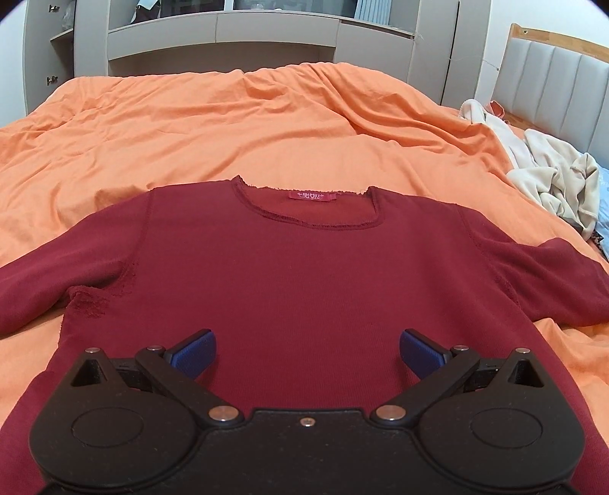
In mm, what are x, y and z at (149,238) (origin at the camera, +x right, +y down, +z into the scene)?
(-154, -23, 242)

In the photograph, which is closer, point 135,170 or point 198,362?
point 198,362

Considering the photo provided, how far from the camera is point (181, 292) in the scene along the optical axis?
19.8 centimetres

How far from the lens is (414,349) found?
123mm

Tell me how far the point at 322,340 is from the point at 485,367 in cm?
10.6

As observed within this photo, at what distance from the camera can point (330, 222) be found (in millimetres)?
287

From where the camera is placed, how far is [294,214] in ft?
0.949

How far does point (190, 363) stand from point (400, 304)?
148mm

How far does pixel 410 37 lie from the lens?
124.1cm

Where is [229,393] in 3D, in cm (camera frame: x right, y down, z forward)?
(-4.5, 7.5, 14.5)

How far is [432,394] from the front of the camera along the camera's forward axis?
0.219 ft

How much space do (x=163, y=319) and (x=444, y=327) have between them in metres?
0.202

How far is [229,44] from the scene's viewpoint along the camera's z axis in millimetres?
1271

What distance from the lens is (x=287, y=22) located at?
1.149 m

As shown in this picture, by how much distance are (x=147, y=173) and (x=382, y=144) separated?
0.446 meters

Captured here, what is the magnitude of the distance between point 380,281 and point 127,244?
23.1cm

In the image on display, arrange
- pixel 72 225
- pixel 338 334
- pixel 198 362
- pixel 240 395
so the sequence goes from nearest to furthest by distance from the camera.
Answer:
pixel 198 362, pixel 240 395, pixel 338 334, pixel 72 225

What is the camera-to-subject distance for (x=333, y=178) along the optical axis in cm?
39.2

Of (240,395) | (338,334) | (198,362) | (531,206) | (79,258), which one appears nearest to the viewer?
(198,362)

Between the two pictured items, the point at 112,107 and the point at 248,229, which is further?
the point at 112,107

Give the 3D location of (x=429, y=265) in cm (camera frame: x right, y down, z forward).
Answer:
(10.8, 0.2, 24.1)

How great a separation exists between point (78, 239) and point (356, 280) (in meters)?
0.280

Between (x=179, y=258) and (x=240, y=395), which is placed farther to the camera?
(x=179, y=258)
